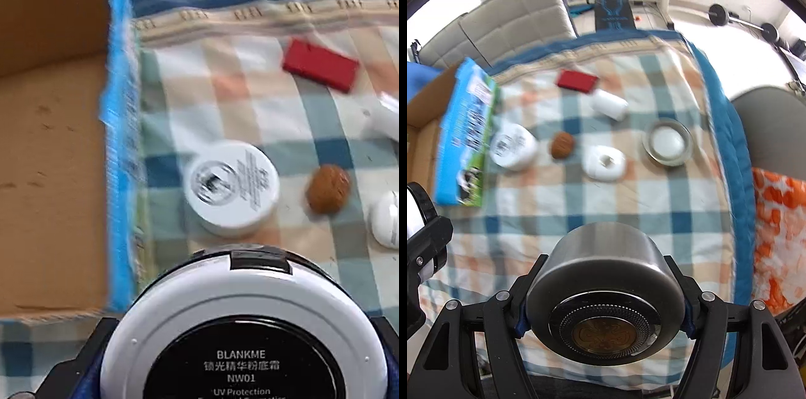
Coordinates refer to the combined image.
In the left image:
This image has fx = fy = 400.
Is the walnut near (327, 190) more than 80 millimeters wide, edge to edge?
no
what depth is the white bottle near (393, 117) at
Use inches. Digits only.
12.2
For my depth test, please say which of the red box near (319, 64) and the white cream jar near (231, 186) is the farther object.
red box
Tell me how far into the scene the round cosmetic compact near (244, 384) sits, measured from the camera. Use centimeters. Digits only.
8.6
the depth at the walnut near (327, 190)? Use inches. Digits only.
11.8
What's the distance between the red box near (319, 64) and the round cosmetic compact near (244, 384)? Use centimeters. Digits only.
32.2
